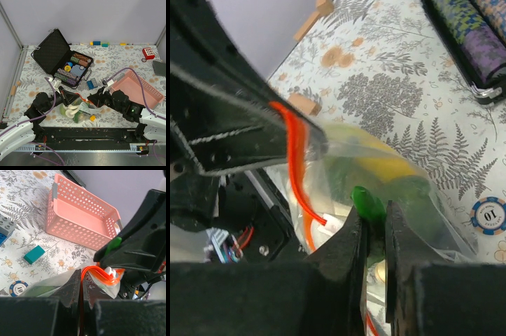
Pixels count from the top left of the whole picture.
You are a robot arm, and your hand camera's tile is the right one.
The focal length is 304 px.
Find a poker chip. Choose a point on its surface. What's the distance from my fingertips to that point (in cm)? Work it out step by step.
Where the fingertips would meet: at (376, 208), depth: about 14.9 cm
Poker chip: at (490, 214), depth: about 30.9 cm
Forward = object depth - fingertip depth = 30.9 - 14.9 = 16.0 cm
Right of the fingertips: about 11.5 cm
Down from the fingertips: about 2.6 cm
Total distance = sqrt(forward^2 + right^2 + down^2) = sqrt(16.0^2 + 11.5^2 + 2.6^2) = 19.9 cm
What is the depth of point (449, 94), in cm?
38.9
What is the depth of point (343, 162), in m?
0.188
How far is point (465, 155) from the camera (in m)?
0.348
